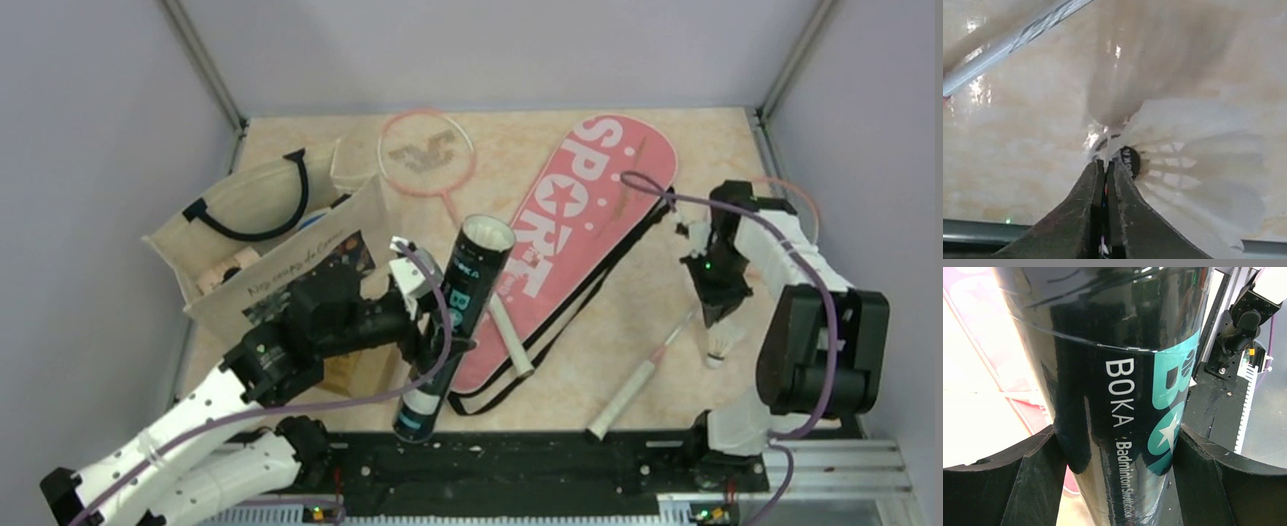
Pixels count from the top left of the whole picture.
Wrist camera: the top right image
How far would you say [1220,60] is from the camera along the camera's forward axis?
0.188 meters

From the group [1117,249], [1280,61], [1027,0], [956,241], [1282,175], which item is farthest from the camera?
[956,241]

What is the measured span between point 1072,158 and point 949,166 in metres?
0.068

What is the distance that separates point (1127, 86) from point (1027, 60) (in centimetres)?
4.5

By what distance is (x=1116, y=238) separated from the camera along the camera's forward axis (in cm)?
8.6

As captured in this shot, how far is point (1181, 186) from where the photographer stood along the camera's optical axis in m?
0.177

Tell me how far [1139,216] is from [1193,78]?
11.1cm

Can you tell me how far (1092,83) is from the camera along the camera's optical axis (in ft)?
0.646

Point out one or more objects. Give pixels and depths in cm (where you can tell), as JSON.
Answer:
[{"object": "shuttlecock", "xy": [1193, 165]}, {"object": "racket", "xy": [1061, 11], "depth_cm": 15.3}]

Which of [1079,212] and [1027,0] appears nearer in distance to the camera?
[1079,212]

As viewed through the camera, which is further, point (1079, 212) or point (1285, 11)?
point (1285, 11)

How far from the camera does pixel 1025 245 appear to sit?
82 mm

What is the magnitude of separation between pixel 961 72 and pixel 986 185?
0.342ft

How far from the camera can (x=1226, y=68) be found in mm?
192

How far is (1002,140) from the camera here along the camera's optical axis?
228 millimetres

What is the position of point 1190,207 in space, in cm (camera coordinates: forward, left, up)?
(17.6, -3.0, -3.0)

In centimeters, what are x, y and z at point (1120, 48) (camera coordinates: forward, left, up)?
(18.1, -0.2, 3.3)

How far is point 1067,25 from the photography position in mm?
172
